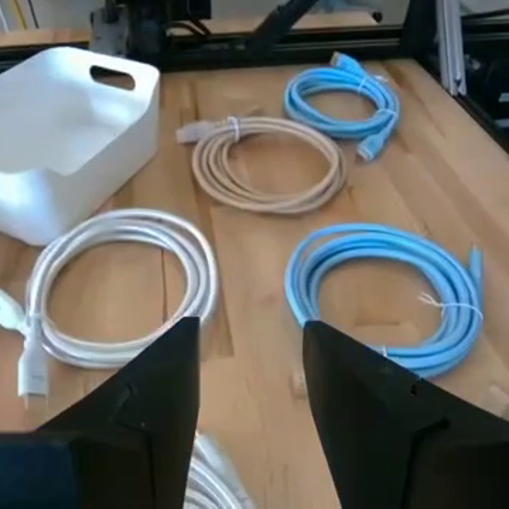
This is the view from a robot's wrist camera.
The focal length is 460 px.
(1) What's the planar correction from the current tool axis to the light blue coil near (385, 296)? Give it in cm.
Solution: 11.9cm right and 8.7cm down
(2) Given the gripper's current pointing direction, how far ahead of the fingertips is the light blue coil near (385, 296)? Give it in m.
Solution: ~0.215m
